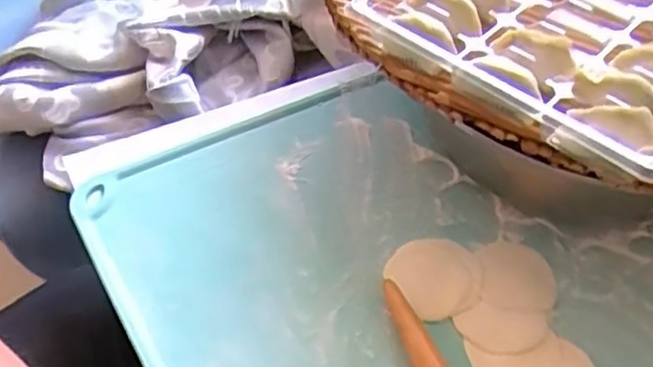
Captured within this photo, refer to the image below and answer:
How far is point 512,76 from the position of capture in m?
0.374

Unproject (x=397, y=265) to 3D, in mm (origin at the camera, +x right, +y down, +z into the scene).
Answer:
(48, 56, 455)

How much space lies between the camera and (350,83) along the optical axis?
0.589 metres

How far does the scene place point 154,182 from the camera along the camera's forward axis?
50.7cm

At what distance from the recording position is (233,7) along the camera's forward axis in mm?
692

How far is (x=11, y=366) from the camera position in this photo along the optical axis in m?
0.246

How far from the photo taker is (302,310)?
1.424ft

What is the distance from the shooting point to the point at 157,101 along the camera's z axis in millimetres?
659

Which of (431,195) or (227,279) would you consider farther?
(431,195)

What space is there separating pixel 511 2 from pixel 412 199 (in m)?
0.156

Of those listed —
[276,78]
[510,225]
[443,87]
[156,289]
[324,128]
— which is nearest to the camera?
[443,87]

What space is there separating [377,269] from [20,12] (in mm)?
705

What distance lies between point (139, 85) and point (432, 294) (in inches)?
16.34

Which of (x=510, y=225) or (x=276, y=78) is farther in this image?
(x=276, y=78)

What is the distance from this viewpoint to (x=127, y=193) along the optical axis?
1.639 feet

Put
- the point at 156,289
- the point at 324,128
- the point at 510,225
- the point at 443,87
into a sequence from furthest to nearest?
the point at 324,128, the point at 510,225, the point at 156,289, the point at 443,87

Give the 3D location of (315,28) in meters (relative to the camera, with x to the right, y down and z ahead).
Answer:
(-0.011, -0.158, 0.679)

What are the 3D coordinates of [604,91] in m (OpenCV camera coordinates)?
(0.155, -0.051, 0.369)

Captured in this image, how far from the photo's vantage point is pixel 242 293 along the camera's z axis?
0.445m

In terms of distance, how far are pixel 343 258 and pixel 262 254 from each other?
5.6cm

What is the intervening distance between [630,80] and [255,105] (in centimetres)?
30.2

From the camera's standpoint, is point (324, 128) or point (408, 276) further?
point (324, 128)

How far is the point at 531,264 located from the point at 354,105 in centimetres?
20.1
